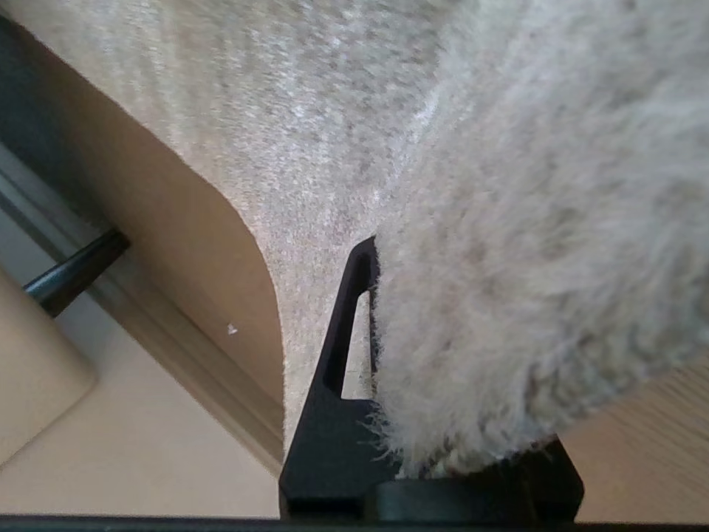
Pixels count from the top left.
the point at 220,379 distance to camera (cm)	68
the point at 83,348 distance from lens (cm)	67
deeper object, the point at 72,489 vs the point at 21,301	point at 72,489
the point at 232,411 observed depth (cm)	66
